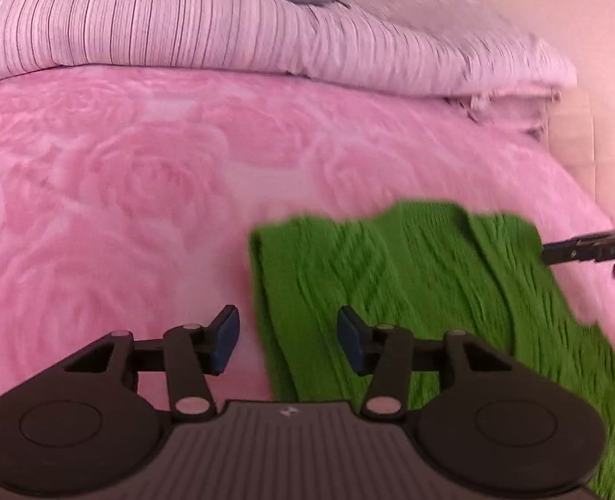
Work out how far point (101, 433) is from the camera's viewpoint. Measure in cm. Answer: ~4.6 centimetres
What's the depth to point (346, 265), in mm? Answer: ~189 millimetres
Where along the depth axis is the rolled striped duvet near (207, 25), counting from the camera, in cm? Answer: ~27.5 centimetres
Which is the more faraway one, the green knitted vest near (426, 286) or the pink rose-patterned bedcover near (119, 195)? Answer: the green knitted vest
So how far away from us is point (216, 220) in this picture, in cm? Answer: ~19.9 centimetres
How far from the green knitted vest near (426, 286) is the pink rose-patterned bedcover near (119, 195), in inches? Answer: ~8.2 inches
